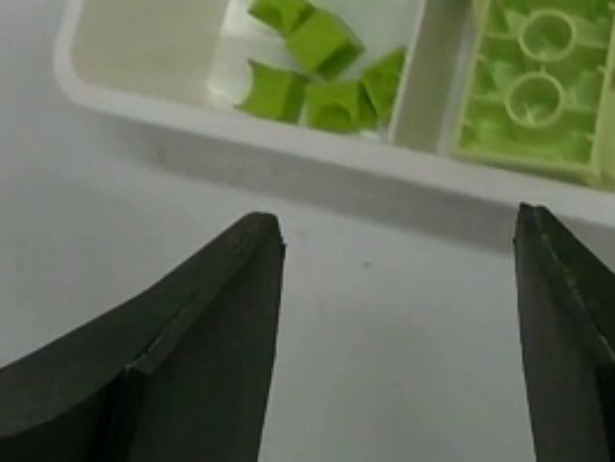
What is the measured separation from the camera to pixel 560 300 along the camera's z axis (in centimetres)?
10.1

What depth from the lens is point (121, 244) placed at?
1.021ft

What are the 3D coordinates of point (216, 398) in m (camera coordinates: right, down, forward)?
(-0.010, 0.019, 0.112)

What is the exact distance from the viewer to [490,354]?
10.17 inches

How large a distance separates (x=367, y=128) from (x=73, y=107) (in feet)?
0.381

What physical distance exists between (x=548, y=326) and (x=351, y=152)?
0.356 feet

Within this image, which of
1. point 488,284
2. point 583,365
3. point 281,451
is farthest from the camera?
point 281,451

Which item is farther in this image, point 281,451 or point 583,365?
point 281,451

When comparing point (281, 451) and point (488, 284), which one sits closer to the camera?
point (488, 284)

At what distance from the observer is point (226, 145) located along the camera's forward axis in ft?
0.975

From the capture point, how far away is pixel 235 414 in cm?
12.1

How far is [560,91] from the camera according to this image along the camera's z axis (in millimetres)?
192

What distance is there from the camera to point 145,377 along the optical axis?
88 mm

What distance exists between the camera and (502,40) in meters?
0.204

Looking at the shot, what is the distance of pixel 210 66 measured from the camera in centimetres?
29.5

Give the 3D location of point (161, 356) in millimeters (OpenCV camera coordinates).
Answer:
(-14, 12, 92)

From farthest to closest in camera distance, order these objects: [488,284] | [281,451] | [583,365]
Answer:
[281,451] → [488,284] → [583,365]

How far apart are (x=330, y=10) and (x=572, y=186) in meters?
0.118

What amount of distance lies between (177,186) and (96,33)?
0.217 ft

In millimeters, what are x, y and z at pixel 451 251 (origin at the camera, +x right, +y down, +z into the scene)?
(42, 6, 264)

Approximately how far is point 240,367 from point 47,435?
5.5cm
